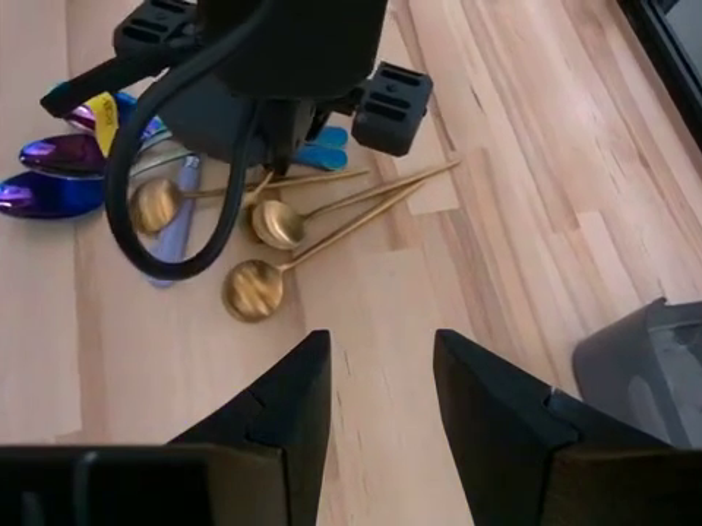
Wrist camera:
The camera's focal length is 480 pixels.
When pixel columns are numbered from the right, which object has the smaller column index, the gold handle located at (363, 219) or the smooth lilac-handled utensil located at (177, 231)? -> the gold handle
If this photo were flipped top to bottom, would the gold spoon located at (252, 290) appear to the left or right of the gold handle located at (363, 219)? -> left
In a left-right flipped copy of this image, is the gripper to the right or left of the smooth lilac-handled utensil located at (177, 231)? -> left
